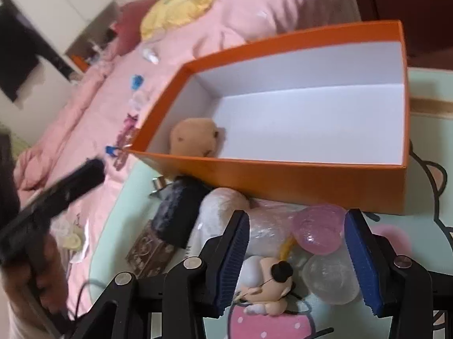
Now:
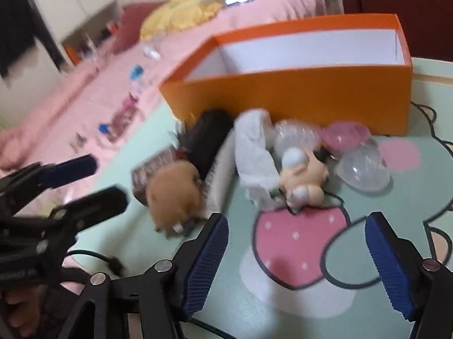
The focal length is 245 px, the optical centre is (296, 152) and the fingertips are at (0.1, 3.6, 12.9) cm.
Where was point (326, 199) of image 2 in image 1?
[292, 305]
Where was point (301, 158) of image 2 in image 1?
[255, 281]
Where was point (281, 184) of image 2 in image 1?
[240, 296]
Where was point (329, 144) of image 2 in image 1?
[299, 243]
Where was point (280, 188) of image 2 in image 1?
[240, 298]
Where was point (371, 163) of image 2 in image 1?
[344, 268]
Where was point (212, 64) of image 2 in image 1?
[189, 97]
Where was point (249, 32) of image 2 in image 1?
[227, 55]
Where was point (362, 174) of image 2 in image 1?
[332, 282]
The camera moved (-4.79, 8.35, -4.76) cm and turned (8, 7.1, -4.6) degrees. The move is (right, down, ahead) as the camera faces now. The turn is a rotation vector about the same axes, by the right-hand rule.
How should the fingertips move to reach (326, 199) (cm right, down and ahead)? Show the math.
Same point in image 1: (292, 305)
Lens distortion: too large to triangulate
Depth ≈ 17.2 cm
Right of the camera = (x - centre x) · depth / focal length = (326 - 296) · 17.2 / 245 = 2.1 cm
Down from the camera = (y - centre y) · depth / focal length = (199 - 152) · 17.2 / 245 = 3.3 cm
Offset = (right, down, depth) - fingertips = (2.1, 3.3, 17.2) - (0.1, 3.6, 12.9) = (2.0, -0.3, 4.3) cm
If I closed now, would that point be between the fingertips? no
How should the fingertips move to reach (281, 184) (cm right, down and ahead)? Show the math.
Same point in image 1: (240, 296)
Lens distortion: too large to triangulate
Depth ≈ 16.3 cm
Right of the camera = (x - centre x) · depth / focal length = (281 - 296) · 16.3 / 245 = -1.0 cm
Down from the camera = (y - centre y) · depth / focal length = (184 - 152) · 16.3 / 245 = 2.1 cm
Offset = (right, down, depth) - fingertips = (-1.0, 2.1, 16.3) - (0.1, 3.6, 12.9) = (-1.1, -1.5, 3.4) cm
If I closed now, would that point be between the fingertips? no
